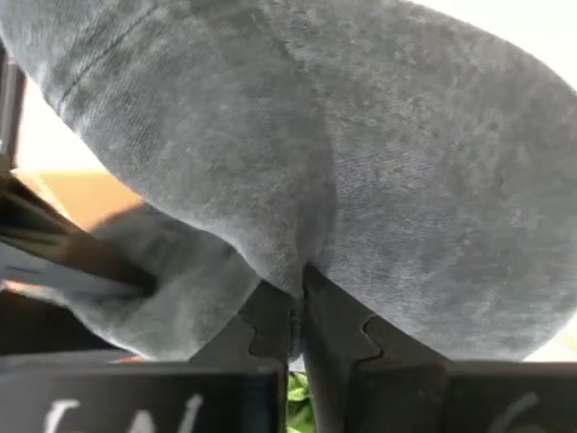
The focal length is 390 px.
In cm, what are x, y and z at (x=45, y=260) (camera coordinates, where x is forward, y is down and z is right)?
(12.6, 1.5, -8.3)

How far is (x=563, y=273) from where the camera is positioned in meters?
0.13

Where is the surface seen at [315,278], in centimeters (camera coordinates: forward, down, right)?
(9.5, 1.5, 0.6)

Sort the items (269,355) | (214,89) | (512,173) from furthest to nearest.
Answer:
(512,173)
(214,89)
(269,355)

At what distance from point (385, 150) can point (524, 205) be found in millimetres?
48

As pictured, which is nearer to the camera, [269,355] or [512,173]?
[269,355]

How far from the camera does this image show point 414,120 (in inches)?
4.20

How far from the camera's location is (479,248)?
0.12 meters

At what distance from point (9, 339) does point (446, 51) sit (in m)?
0.18

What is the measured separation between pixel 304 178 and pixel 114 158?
0.05 m

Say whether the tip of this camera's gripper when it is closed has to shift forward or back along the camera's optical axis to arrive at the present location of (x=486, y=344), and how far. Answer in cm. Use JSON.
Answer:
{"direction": "forward", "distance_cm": 2.4}

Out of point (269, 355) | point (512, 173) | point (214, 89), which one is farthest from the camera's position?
point (512, 173)

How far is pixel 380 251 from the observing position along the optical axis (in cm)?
11.4

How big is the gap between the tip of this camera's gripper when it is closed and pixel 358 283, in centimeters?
1.9

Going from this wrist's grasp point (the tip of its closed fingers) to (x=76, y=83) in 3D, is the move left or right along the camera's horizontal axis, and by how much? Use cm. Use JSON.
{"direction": "left", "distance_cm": 5.4}

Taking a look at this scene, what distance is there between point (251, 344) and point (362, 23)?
0.08 m

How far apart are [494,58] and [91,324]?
0.15 meters

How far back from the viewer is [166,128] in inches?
3.77

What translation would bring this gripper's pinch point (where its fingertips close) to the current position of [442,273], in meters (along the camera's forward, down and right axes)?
(0.011, -0.003, 0.045)

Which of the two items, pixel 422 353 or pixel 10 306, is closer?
pixel 422 353

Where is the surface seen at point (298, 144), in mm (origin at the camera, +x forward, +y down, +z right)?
(99, -18, 2)

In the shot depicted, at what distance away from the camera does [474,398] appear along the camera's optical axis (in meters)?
0.04

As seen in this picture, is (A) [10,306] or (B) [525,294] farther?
(A) [10,306]

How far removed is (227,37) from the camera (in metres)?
0.09

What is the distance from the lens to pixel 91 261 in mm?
135

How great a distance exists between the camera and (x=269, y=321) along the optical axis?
2.85 inches

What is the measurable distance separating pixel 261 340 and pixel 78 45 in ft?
0.26
